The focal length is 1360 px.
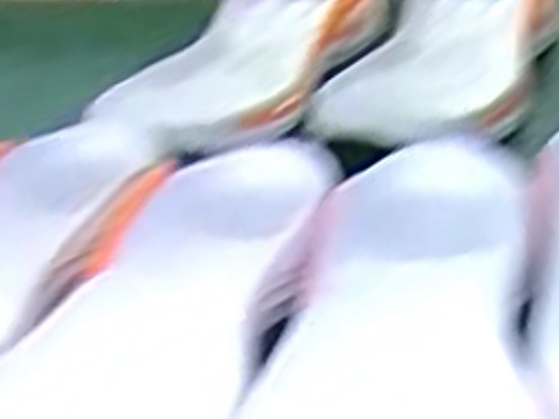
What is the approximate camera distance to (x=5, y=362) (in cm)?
51.2

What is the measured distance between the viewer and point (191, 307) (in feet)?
1.757

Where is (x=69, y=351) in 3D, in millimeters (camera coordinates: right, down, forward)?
(-80, 54, 520)

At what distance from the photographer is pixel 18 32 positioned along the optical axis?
0.959 metres

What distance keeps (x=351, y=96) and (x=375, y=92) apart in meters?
0.016

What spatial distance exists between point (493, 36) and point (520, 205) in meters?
0.265

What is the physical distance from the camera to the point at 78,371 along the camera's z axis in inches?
20.36

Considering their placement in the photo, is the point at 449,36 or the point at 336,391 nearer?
the point at 336,391

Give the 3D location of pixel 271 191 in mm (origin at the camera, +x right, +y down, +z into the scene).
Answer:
(-3, -8, 592)

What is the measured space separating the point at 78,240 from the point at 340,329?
0.492 feet

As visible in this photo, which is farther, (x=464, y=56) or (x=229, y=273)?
(x=464, y=56)

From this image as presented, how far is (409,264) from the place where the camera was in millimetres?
521

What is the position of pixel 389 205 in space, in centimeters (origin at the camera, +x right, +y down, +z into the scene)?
(4.4, -0.2, 55.5)

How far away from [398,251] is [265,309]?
0.186ft

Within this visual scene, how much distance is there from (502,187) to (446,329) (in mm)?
96

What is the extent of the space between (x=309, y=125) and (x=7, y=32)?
31.8 cm

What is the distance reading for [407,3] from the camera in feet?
2.766

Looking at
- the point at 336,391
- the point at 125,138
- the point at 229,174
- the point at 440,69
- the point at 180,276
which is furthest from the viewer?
the point at 440,69

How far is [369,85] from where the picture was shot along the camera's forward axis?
75.7 cm

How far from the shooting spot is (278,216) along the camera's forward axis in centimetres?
58.0

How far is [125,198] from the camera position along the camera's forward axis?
1.976 ft

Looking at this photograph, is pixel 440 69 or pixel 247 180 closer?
pixel 247 180

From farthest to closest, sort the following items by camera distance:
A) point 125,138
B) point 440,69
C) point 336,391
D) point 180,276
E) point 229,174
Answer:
point 440,69
point 125,138
point 229,174
point 180,276
point 336,391
